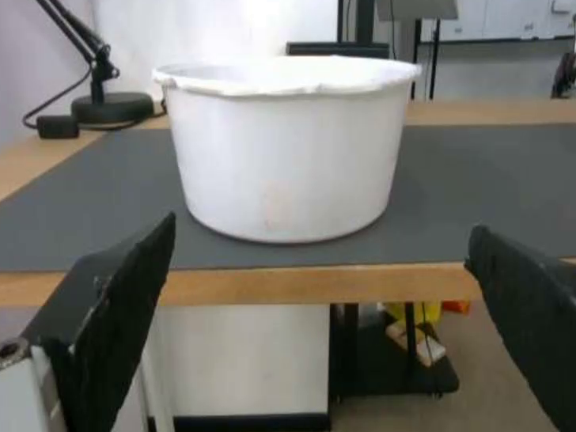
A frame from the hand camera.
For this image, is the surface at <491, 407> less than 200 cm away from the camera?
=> Yes
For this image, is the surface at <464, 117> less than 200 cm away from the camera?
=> Yes
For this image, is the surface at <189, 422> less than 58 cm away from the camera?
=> No
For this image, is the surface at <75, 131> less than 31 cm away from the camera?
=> No
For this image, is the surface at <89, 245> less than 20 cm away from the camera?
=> No
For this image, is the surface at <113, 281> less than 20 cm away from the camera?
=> Yes
